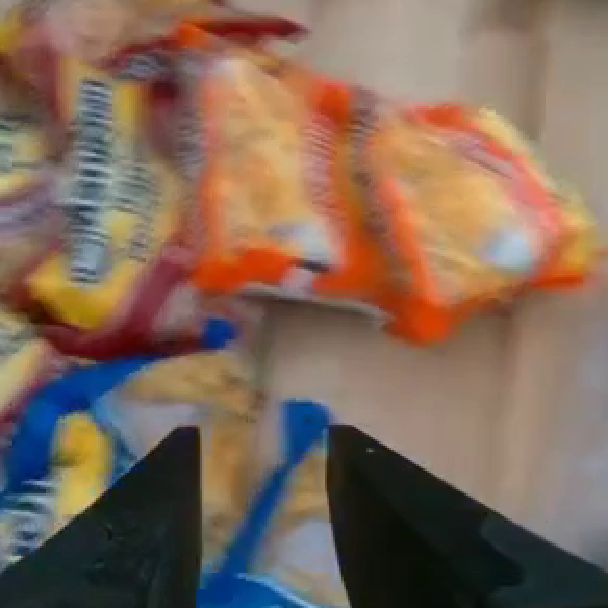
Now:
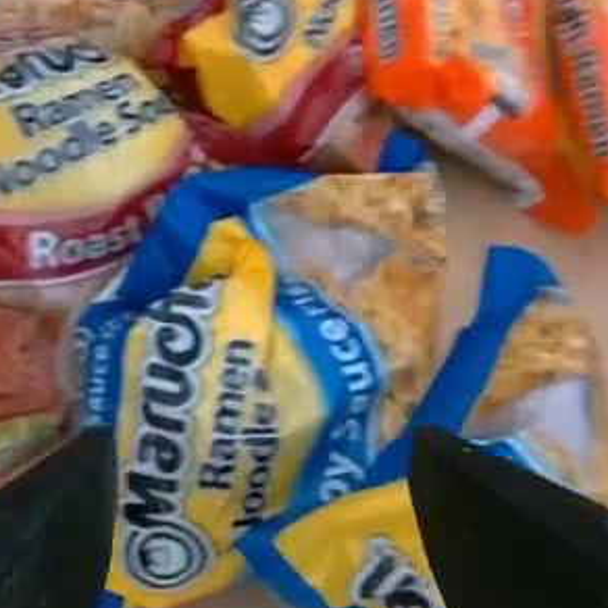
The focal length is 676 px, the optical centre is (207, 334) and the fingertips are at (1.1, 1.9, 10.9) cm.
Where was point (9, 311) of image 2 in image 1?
out of view
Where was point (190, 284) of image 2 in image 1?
[46, 471]
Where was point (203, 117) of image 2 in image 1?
[64, 329]
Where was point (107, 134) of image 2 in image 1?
out of view
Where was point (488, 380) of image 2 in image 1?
[270, 520]
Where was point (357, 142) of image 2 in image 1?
[192, 319]
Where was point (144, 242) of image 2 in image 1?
[17, 440]
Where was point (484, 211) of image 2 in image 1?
[343, 336]
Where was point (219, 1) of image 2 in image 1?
[55, 244]
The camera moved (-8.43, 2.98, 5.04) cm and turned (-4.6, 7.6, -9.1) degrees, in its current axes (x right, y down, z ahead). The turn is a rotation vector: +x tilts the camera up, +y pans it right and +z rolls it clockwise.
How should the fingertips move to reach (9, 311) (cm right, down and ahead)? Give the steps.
Match in image 1: out of view, so can't triangulate
Estimated depth: about 16.9 cm
Right of the camera = (x - centre x) * depth / focal length = (9 - 207) * 16.9 / 676 = -4.9 cm
Down from the camera = (y - centre y) * depth / focal length = (311 - 334) * 16.9 / 676 = -0.6 cm
From the fingertips = (right, down, depth) - fingertips = (-4.9, -0.6, 16.9) - (1.1, 1.9, 10.9) = (-6.0, -2.5, 6.0) cm
Between the fingers? no
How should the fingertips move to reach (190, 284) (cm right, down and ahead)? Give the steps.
Match in image 1: (46, 471)
Lens distortion: small
Without the rotation = (46, 471) rotated by (4.6, -7.6, 9.1) degrees = (-66, 385)
Disparity in x = -66 - 190 = -256 px
Pixels from centre = -66 - 207 = -273 px
Depth = (focal length * move right - pixels from centre * move ahead) / disparity = (676 * (-8.43) - (-273) * 5.04) / (-256) = (-5698.68 - (-1375.92)) / (-256) = -4322.76 / (-256) = 16.9 cm
Right of the camera = (x - centre x) * depth / focal length = (190 - 207) * 16.9 / 676 = -0.4 cm
Down from the camera = (y - centre y) * depth / focal length = (284 - 334) * 16.9 / 676 = -1.2 cm
From the fingertips = (right, down, depth) - fingertips = (-0.4, -1.2, 16.9) - (1.1, 1.9, 10.9) = (-1.5, -3.1, 6.0) cm
Between the fingers? no
